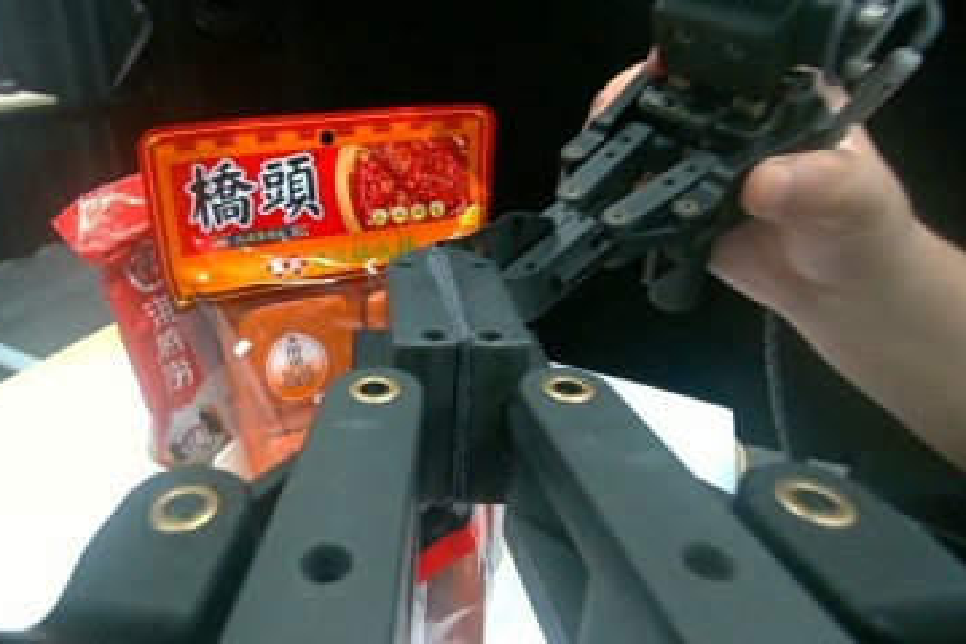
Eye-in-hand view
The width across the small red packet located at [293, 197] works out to 3 inches.
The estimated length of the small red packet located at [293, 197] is 7 inches.
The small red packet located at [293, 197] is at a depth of 12 inches.
